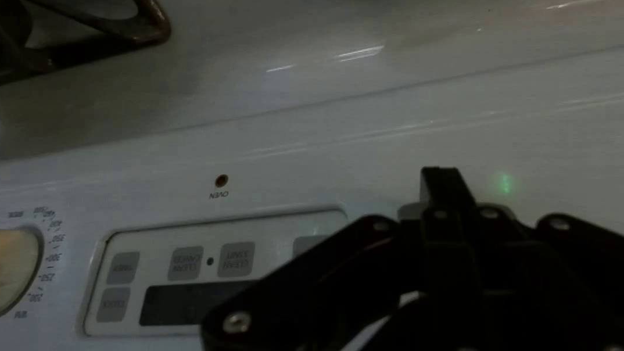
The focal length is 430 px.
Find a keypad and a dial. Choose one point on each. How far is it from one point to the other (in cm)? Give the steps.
Keypad: at (161, 258), depth: about 21.9 cm
Dial: at (9, 269), depth: about 23.7 cm
Gap in the image plane: about 9.4 cm
Depth gap = 23.7 - 21.9 = 1.8 cm
Distance = sqrt(gap in the image plane^2 + depth gap^2) = sqrt(9.4^2 + 1.8^2) = 9.6 cm
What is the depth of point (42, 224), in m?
0.253
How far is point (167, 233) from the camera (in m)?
0.224
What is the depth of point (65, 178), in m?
0.266
